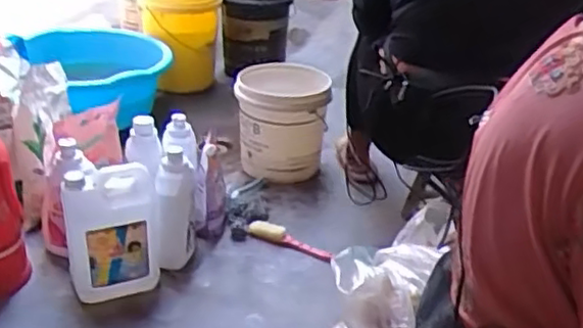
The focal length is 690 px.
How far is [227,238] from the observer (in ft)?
5.542

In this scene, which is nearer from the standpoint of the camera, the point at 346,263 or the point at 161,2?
the point at 346,263

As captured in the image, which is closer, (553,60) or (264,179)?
(553,60)

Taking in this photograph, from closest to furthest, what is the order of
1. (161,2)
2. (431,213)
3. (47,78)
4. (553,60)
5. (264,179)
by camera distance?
1. (553,60)
2. (431,213)
3. (47,78)
4. (264,179)
5. (161,2)

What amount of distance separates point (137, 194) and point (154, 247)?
0.119m

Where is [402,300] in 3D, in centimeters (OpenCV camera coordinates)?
(18.5, 22.7, 114.3)

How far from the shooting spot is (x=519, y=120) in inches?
27.10

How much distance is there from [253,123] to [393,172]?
0.454 m

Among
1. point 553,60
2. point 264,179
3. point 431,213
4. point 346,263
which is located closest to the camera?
point 553,60

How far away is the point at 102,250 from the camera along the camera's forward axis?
4.487 ft

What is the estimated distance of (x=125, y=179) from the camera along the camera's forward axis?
1.388 m

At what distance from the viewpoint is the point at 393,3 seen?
1514 millimetres

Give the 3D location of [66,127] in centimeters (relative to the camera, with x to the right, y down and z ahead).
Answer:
(-54.8, -9.0, 167.7)

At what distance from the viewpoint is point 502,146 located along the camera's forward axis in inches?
27.96

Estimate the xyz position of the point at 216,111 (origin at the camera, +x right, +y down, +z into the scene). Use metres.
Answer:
(-0.269, -0.188, 2.486)

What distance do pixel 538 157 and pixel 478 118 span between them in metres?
0.165

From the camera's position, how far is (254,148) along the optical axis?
78.41 inches

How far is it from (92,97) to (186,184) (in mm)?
1112

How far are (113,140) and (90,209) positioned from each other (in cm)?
49.4

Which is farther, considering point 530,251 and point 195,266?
point 195,266

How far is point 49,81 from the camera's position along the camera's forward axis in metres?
1.757

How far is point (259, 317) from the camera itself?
1430 mm

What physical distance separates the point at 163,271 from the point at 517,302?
963 millimetres
